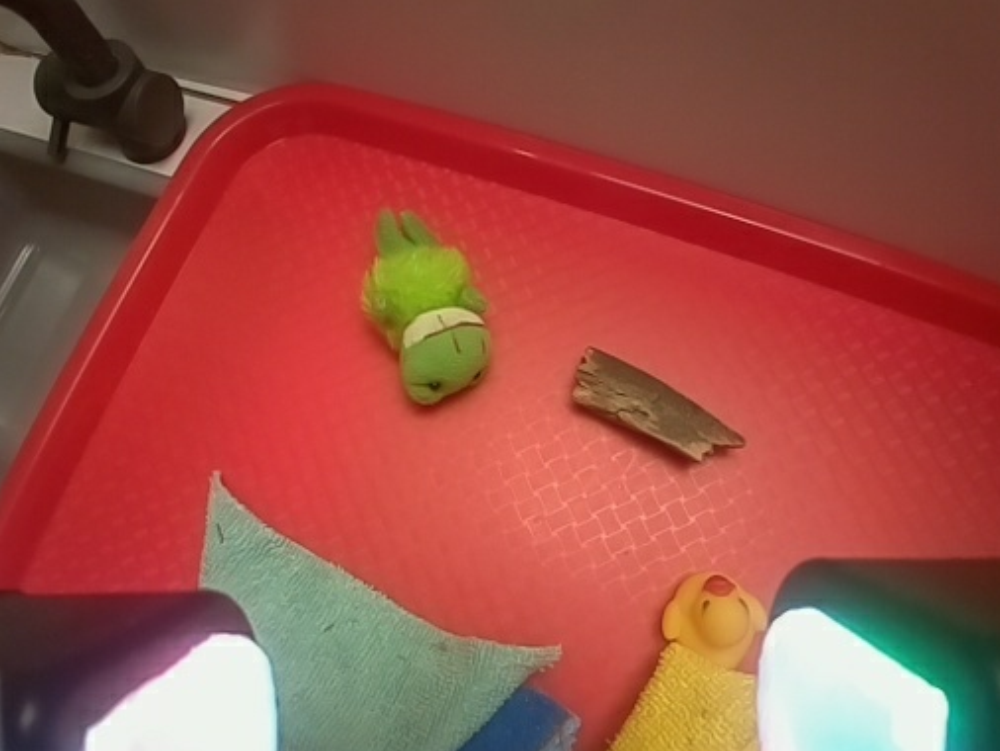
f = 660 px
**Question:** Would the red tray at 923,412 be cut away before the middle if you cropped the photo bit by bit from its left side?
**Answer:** no

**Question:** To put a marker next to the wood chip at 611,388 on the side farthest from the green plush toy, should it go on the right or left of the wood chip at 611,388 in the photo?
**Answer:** right

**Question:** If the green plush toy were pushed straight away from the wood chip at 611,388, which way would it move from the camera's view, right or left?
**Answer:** left

